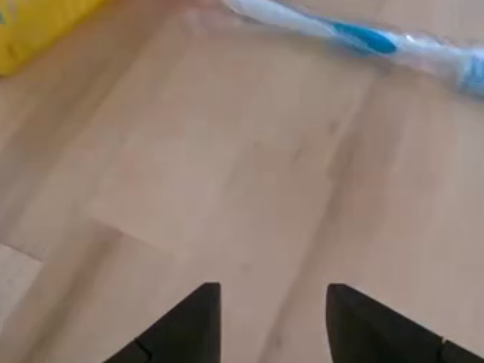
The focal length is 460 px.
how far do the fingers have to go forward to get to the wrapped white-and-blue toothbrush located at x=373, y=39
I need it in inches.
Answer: about 6.0 inches
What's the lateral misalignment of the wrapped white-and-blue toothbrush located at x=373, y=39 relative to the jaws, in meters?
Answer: 0.059 meters to the right
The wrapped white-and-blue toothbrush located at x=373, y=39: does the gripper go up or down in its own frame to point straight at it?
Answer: up
